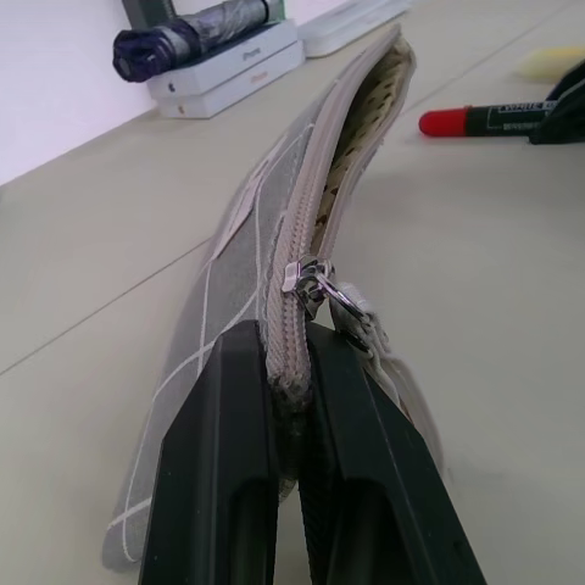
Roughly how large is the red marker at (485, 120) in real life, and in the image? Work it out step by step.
Physical size ≈ 7.4 cm
Edges: (419, 125), (544, 117)
Apparent size = sqrt((544 - 419)^2 + (125 - 117)^2) = 125 px
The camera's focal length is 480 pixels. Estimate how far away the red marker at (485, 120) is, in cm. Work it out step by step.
Distance = focal length * physical size / apparent size = 480 * 7.4 / 125 = 28.4 cm
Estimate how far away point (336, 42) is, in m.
0.600
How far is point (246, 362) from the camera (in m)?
0.072
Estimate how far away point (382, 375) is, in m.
0.080
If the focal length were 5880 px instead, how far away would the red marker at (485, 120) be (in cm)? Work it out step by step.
Distance = focal length * physical size / apparent size = 5880 * 7.4 / 125 = 348.1 cm
